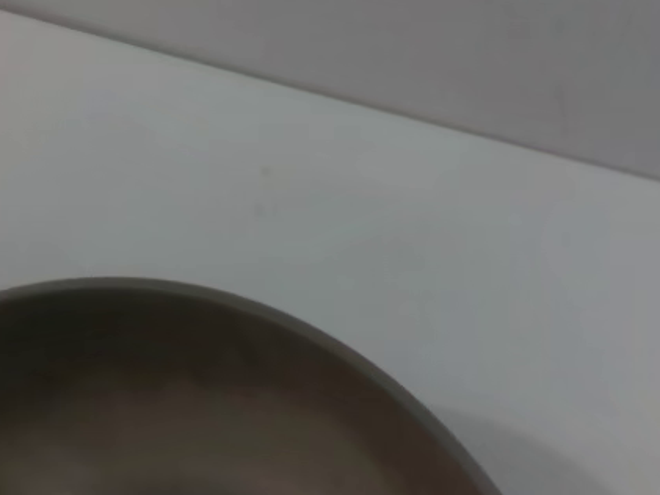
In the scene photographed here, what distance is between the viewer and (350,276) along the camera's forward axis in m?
0.380

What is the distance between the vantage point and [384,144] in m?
0.425

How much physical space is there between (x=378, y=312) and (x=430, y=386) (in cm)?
3.7

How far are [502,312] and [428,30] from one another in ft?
0.406

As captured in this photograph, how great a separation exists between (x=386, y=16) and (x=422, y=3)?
0.061 ft

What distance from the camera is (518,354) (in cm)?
35.7

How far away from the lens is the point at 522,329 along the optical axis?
1.195ft

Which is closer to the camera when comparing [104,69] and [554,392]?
[554,392]

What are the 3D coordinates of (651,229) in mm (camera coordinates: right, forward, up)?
(132, 393, 7)

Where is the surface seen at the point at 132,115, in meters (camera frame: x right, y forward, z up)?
(-0.091, 0.439, 0.061)

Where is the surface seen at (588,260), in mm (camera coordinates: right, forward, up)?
(104, 384, -5)

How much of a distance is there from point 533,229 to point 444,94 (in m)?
0.076

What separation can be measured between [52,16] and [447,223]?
0.772ft

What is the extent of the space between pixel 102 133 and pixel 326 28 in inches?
4.40

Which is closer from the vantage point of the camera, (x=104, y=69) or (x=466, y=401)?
(x=466, y=401)

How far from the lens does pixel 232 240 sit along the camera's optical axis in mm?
393

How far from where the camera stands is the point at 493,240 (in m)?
0.391

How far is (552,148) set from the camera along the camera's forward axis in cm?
42.5

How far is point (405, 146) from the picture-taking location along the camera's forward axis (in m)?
0.424

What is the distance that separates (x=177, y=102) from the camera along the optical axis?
0.444 m
